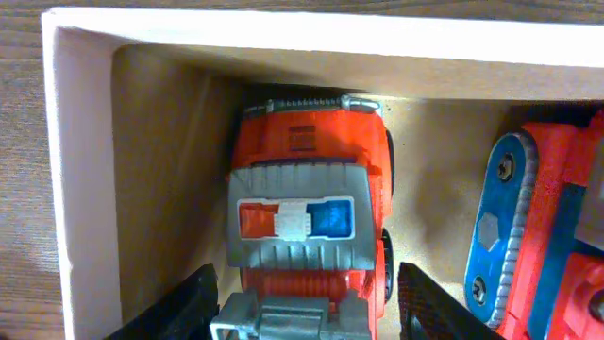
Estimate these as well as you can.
[INFO] the red-and-blue toy at pixel (538, 227) distance from lens: 10 cm
[INFO] the spot at (508, 137) distance from lens: 12 cm
[INFO] the red toy fire truck at pixel (311, 179) distance from lens: 8 cm
